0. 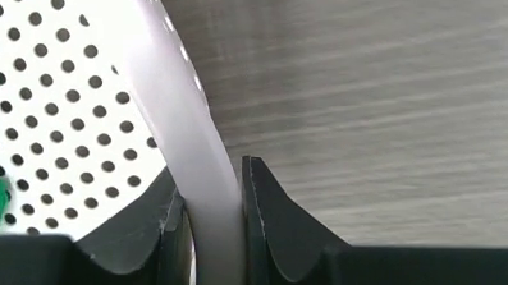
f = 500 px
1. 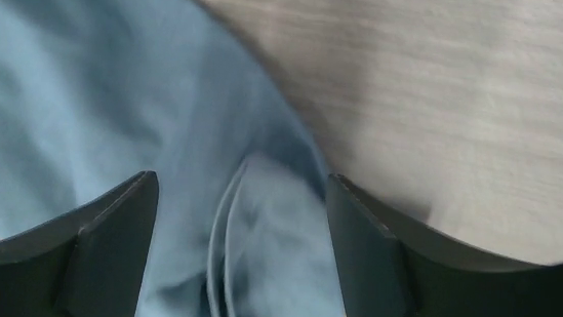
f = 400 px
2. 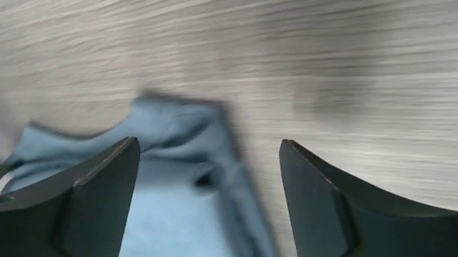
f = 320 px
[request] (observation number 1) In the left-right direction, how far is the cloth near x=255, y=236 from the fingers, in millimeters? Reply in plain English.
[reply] The left/right displacement of the cloth near x=255, y=236 relative to the tool tip is 7 mm right.
